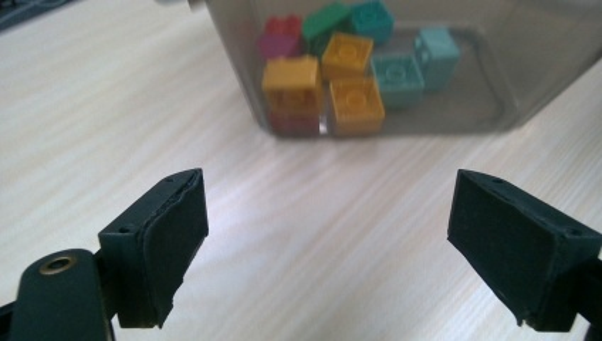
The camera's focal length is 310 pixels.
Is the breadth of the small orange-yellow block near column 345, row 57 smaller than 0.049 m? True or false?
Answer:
true
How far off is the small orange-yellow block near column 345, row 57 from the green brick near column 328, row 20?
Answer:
Somewhere around 0.025 m.
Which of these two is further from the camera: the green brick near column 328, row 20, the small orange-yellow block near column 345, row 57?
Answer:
It would be the small orange-yellow block.
